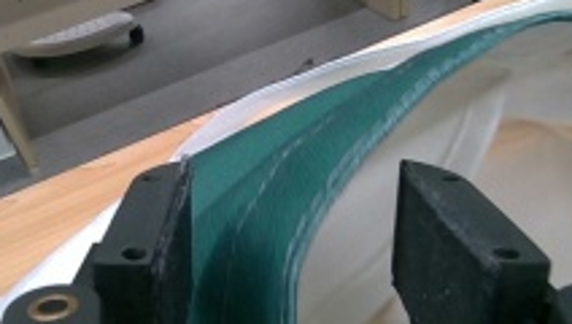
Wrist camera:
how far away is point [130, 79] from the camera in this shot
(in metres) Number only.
1.78
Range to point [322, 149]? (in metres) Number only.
0.11
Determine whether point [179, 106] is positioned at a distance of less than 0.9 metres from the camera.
No
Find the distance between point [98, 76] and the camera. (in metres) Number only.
1.83
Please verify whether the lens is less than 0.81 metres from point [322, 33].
No
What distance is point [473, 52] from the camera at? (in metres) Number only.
0.14
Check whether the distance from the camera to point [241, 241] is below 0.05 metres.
No
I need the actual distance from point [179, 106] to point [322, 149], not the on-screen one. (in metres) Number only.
1.57
